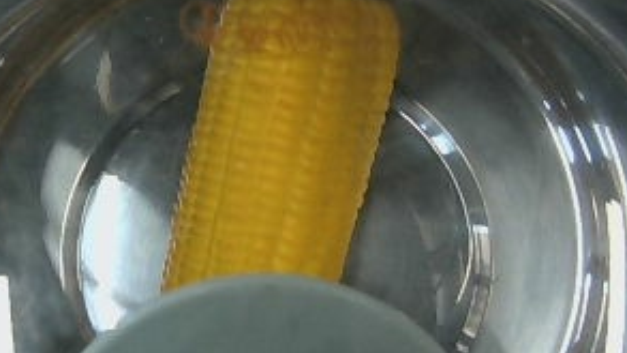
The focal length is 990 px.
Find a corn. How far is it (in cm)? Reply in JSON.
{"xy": [287, 140], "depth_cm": 25.4}
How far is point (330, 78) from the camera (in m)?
0.251
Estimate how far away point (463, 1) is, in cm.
22.9
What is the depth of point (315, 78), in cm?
25.1
